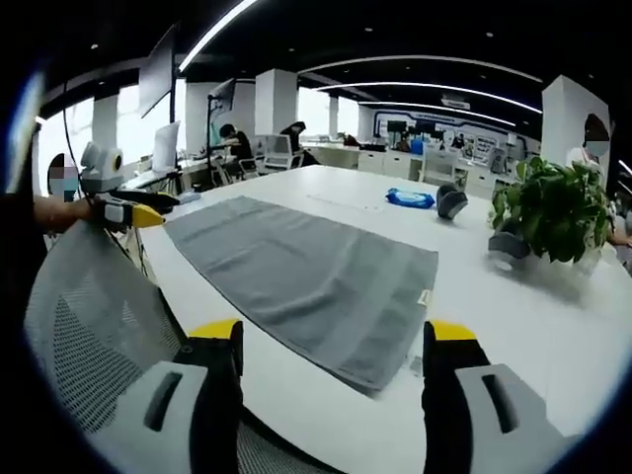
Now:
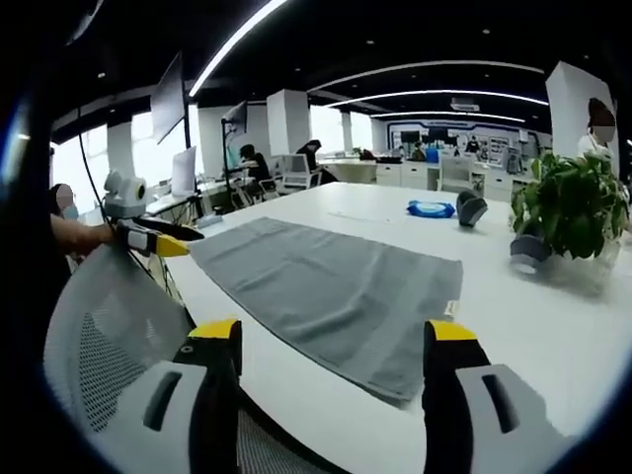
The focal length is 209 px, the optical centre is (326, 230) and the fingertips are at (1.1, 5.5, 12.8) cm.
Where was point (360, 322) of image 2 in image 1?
[332, 307]
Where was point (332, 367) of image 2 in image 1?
[302, 352]
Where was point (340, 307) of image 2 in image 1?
[312, 291]
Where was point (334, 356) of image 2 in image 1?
[304, 341]
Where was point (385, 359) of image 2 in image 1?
[356, 346]
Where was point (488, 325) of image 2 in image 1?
[465, 317]
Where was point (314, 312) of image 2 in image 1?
[285, 295]
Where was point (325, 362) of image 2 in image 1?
[295, 347]
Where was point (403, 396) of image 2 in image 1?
[375, 385]
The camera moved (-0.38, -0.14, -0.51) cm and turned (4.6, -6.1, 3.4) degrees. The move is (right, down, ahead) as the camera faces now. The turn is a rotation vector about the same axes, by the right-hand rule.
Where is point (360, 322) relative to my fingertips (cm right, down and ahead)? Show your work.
In image 1: (332, 307)
Lens distortion: small
Corrected for the turn = (332, 307) rotated by (-4.6, 6.1, -3.4) degrees = (360, 326)
Shift in y = 326 - 322 = 4 px, too small to triangulate
Depth ≈ 27.9 cm
Right of the camera ≈ 4.9 cm
Down from the camera ≈ 13.3 cm
From the fingertips = (right, down, depth) - fingertips = (4.9, 13.3, 27.9) - (1.1, 5.5, 12.8) = (3.8, 7.8, 15.1) cm
Between the fingers? no
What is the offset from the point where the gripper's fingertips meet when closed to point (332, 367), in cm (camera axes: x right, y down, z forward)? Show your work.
In image 1: (302, 352)
Lens distortion: too large to triangulate
Depth ≈ 21.1 cm
Right of the camera ≈ 0.6 cm
Down from the camera ≈ 16.5 cm
From the fingertips = (right, down, depth) - fingertips = (0.6, 16.5, 21.1) - (1.1, 5.5, 12.8) = (-0.5, 11.0, 8.3) cm
Between the fingers? no
